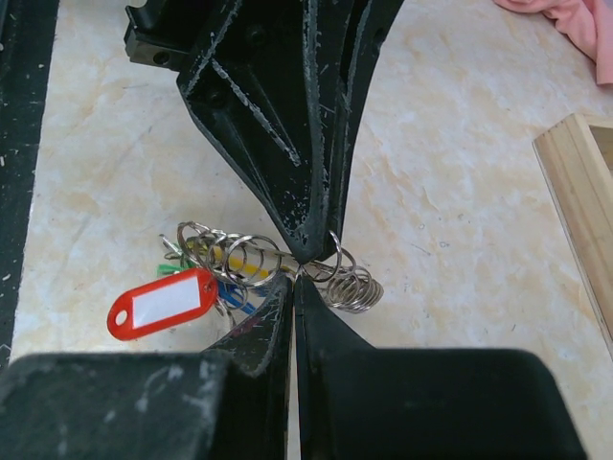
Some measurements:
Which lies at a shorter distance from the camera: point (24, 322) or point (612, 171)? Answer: Point (24, 322) is closer to the camera.
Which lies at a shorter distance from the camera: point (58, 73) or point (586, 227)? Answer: Point (58, 73) is closer to the camera.
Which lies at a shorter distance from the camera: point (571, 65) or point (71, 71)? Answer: Point (71, 71) is closer to the camera.
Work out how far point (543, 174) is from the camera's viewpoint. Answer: That's 40.5 cm.
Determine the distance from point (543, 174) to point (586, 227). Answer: Around 7.4 cm, point to point.
